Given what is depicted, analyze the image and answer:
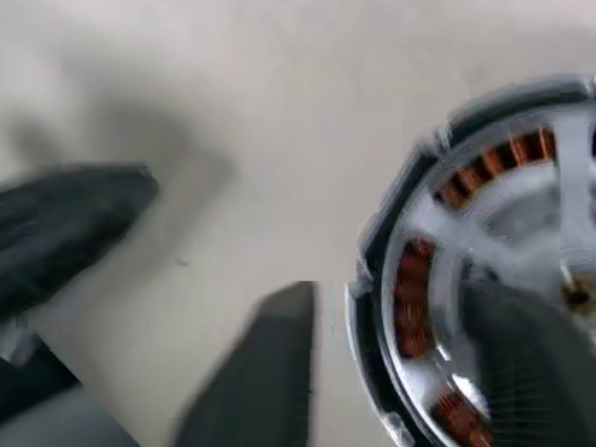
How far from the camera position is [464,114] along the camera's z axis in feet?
0.361

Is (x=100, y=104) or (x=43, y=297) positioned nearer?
(x=43, y=297)

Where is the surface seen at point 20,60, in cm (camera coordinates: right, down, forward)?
(-10.9, -6.4, 22.6)

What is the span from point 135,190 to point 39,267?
30 millimetres

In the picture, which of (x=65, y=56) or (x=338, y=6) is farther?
(x=65, y=56)

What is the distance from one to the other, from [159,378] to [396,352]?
9.3 cm

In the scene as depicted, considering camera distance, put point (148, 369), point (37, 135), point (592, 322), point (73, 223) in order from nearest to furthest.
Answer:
point (592, 322), point (73, 223), point (148, 369), point (37, 135)

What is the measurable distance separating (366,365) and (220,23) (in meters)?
0.129

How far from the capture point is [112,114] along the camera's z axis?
0.200 meters

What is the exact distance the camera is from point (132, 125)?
19.5 centimetres

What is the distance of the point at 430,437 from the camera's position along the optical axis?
103 millimetres

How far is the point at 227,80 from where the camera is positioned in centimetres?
18.4

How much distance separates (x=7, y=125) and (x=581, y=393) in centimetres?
22.5

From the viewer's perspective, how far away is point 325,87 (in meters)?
0.170

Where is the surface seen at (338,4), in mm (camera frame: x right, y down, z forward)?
(13, -67, 173)

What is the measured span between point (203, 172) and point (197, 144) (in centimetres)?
1.0

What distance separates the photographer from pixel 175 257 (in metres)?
0.180

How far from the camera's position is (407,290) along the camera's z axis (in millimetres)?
113

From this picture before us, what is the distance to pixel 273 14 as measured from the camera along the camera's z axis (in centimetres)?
18.2

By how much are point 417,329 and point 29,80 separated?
0.610 ft

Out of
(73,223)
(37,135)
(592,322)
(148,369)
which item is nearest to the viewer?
(592,322)

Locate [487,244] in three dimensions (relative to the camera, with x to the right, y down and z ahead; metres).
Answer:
(0.038, 0.004, 0.109)
